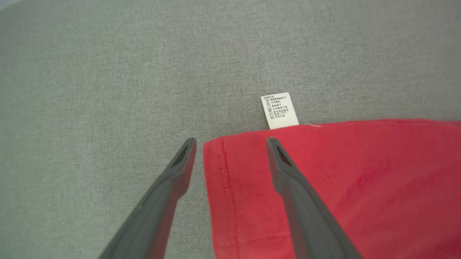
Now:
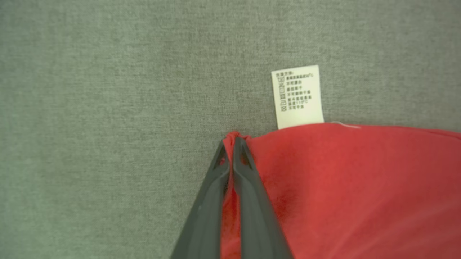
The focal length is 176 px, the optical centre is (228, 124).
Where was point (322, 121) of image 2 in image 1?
[297, 123]
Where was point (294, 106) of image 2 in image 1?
[278, 115]
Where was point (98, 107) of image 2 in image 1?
[156, 131]
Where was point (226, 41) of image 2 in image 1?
[230, 84]
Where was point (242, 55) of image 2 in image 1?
[240, 90]
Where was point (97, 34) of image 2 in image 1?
[155, 89]
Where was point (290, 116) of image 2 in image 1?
[276, 122]
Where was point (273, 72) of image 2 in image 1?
[261, 96]
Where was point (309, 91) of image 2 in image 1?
[286, 106]
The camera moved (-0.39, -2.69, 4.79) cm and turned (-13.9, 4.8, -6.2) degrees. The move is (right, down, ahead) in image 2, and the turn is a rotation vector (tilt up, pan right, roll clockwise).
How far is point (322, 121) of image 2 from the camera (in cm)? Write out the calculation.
Match in image 1: (297, 123)
Lens distortion: small
Corrected for the turn = (297, 123) rotated by (13.9, -4.8, 6.2) degrees = (284, 87)
Disparity in x = 284 - 322 = -38 px
Pixels from centre = 284 - 228 = 56 px
Depth = (focal length * move right - pixels from centre * move ahead) / disparity = (176 * (-0.39) - 56 * 4.79) / (-38) = (-68.64 - 268.24) / (-38) = -336.88 / (-38) = 8.9 cm
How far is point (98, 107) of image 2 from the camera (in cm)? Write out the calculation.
Match in image 1: (156, 131)
Lens distortion: small
Corrected for the turn = (156, 131) rotated by (13.9, -4.8, 6.2) degrees = (138, 78)
Disparity in x = 138 - 98 = 40 px
Pixels from centre = 138 - 228 = -90 px
Depth = (focal length * move right - pixels from centre * move ahead) / disparity = (176 * (-0.39) - (-90) * 4.79) / 40 = (-68.64 - (-431.1)) / 40 = 362.46 / 40 = 9.1 cm
